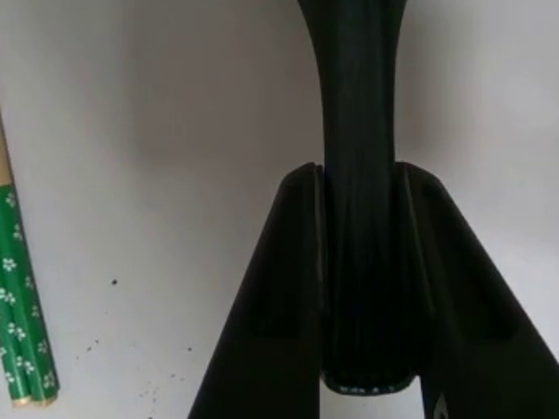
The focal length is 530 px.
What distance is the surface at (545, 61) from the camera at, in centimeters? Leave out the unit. 16.2
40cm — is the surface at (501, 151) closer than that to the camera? Yes.
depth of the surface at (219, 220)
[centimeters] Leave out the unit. 18.7
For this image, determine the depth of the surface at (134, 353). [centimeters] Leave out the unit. 19.7
